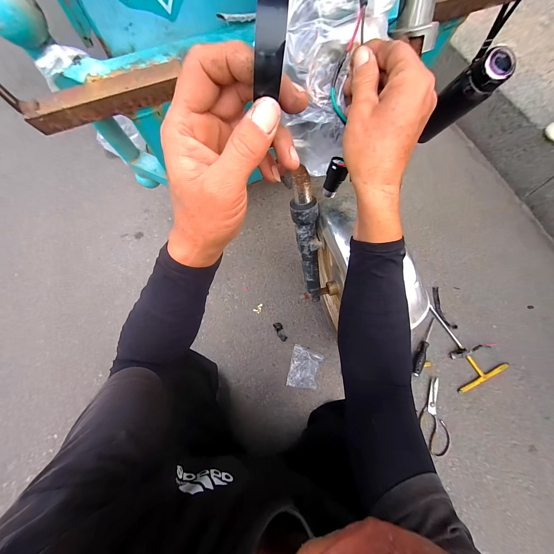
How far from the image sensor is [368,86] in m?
0.210

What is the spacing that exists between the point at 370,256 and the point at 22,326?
120.4cm

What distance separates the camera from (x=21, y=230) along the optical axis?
1.015 m

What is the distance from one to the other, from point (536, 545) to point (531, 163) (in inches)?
44.18

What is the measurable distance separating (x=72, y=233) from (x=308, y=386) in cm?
112.6

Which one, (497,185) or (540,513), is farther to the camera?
(497,185)

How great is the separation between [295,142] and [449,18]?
0.386 metres

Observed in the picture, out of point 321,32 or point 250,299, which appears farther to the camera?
point 250,299

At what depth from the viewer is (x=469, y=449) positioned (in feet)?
2.208

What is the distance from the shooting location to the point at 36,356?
2.660 ft

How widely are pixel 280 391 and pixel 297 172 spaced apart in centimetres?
63.5

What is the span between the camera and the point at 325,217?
428 mm

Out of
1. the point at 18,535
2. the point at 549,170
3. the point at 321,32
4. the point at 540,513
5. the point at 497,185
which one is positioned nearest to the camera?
the point at 18,535

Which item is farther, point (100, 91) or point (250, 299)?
point (250, 299)

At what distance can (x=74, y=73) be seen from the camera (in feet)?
1.027

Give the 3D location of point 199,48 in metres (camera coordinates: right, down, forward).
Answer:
(-0.043, -0.125, 0.130)

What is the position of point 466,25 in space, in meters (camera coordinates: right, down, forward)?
(0.758, -1.006, 0.944)

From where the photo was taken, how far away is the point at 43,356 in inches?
31.85

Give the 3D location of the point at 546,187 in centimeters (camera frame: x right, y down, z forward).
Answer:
(92.5, -30.9, 81.0)

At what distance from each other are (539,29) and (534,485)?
5.173 feet

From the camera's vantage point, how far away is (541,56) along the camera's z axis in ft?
2.897

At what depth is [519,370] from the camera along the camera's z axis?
2.395 ft

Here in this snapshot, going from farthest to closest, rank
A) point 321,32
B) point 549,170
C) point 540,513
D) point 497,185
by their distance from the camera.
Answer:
point 497,185 → point 549,170 → point 540,513 → point 321,32
